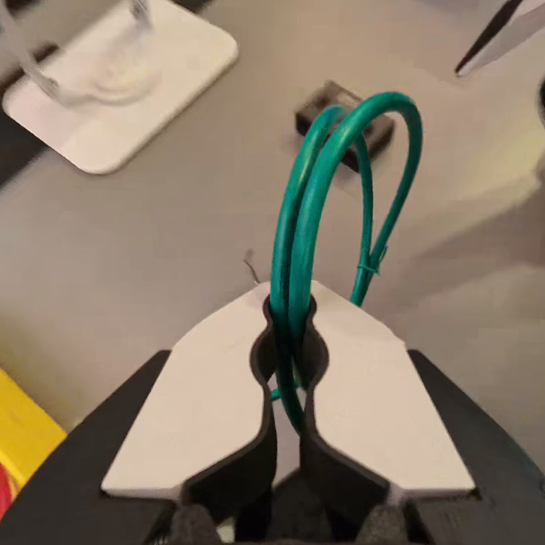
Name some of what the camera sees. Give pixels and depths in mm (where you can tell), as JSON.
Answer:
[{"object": "small dark switch", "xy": [379, 136], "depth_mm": 356}, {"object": "coiled green ethernet cord", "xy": [320, 184]}]

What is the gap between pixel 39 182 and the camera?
40.1 centimetres

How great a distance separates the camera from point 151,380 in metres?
0.08

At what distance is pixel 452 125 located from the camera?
0.38m

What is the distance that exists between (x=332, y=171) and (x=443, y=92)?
37.4 cm

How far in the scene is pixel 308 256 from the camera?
0.10 metres

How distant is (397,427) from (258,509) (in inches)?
8.91

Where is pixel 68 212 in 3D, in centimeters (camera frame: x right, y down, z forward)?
(-19.6, -5.4, 38.2)

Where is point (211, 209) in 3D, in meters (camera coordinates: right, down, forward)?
(-0.055, -0.057, 0.368)

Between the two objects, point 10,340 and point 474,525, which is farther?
point 10,340

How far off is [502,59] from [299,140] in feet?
0.78

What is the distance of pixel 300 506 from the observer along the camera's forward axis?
23.9 centimetres

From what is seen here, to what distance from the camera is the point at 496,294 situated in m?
0.31

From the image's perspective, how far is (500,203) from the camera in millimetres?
341

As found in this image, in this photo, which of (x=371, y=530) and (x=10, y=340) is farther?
(x=10, y=340)

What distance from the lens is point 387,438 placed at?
6.7 cm

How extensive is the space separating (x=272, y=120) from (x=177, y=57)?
0.14 m
